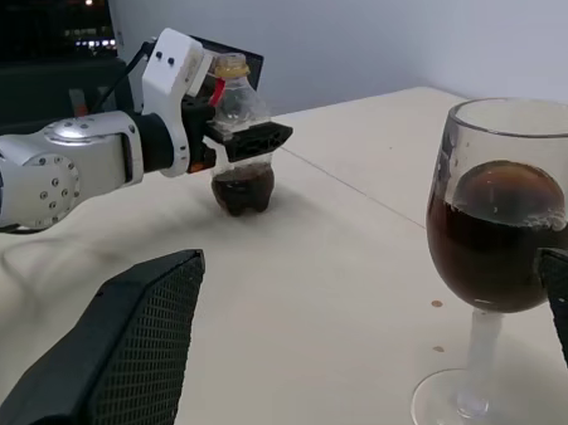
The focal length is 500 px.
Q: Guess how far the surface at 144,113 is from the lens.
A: Around 43.8 centimetres.
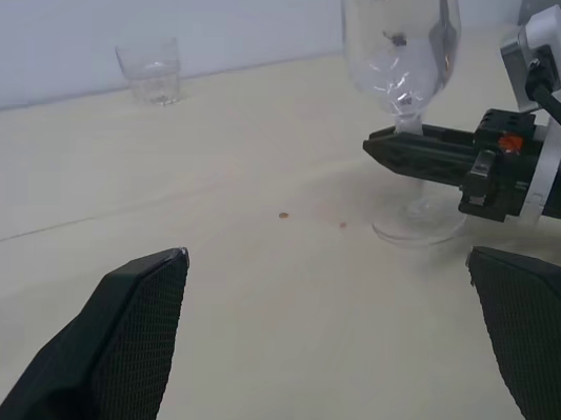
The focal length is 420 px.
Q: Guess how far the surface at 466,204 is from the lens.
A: Around 24.3 centimetres.
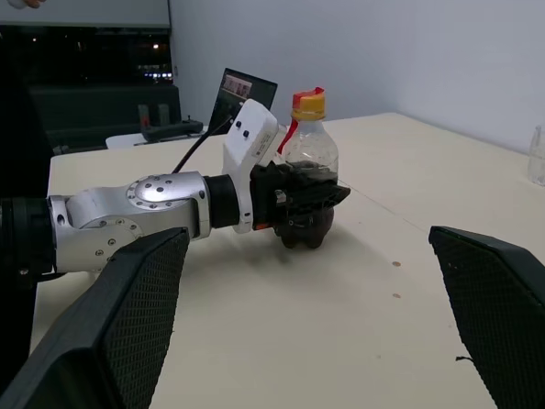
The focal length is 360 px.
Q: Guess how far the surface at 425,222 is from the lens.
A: Around 43.9 centimetres.
